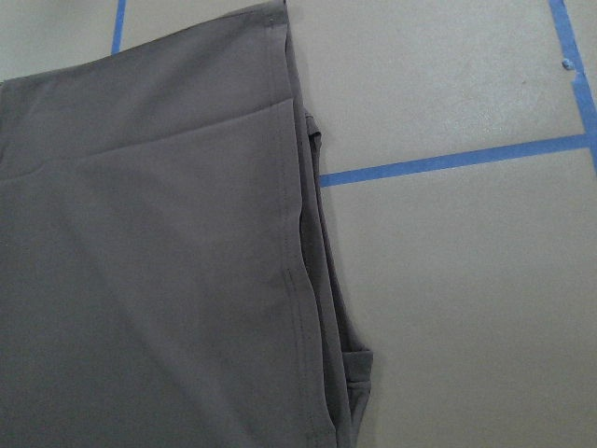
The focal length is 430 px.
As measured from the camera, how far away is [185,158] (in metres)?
0.374

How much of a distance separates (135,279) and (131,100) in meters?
0.181

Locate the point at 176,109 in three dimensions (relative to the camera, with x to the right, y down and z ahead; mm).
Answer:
(-113, -103, 395)

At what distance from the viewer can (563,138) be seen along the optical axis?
0.285 m

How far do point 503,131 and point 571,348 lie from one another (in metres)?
0.146

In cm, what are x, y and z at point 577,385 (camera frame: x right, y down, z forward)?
(15.5, 9.1, 24.0)

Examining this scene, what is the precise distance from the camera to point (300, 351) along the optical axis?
0.287 m

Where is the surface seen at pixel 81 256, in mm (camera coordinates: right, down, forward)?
(-187, 29, 369)

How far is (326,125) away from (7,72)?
0.394 metres

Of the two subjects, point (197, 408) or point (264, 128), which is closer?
point (197, 408)

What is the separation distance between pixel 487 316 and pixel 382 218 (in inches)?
3.62

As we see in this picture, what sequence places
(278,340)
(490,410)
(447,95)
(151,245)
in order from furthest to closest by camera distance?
(151,245), (447,95), (278,340), (490,410)

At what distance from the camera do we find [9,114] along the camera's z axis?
462 mm

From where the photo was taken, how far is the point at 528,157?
0.288 meters

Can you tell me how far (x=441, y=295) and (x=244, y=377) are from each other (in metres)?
0.142

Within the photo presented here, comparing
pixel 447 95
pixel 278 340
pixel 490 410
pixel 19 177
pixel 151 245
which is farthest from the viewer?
pixel 19 177

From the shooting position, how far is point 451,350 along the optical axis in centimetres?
26.5

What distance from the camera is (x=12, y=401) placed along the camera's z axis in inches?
13.52

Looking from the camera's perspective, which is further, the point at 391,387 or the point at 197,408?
the point at 197,408

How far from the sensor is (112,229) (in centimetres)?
37.0

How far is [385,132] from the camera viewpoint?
1.069 feet

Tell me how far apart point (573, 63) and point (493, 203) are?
0.384 ft

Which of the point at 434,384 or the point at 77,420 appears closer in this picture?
the point at 434,384
